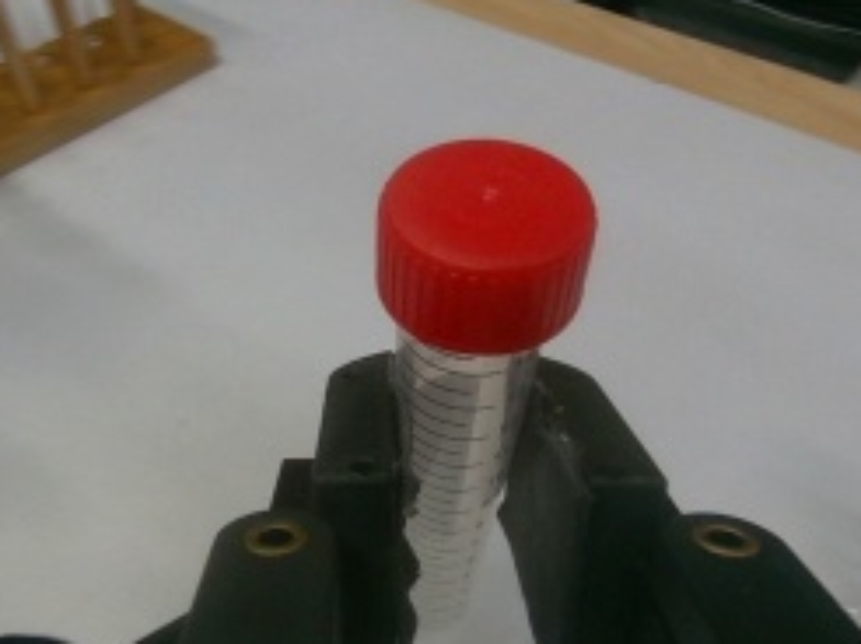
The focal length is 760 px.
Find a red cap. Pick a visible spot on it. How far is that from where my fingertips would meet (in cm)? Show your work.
Where the fingertips would meet: at (440, 425), depth ~ 11.2 cm
Red cap: at (488, 222), depth ~ 6.2 cm
Forward = object depth - fingertip depth = 6.2 - 11.2 = -5.0 cm
Right of the fingertips ~ 0.0 cm
Down from the fingertips ~ -1.9 cm
Distance = sqrt(forward**2 + right**2 + down**2) = sqrt((-5.0)**2 + 0.0**2 + (-1.9)**2) = 5.3 cm
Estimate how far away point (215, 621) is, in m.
0.060
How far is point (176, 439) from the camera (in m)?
0.257
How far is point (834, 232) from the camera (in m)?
0.317
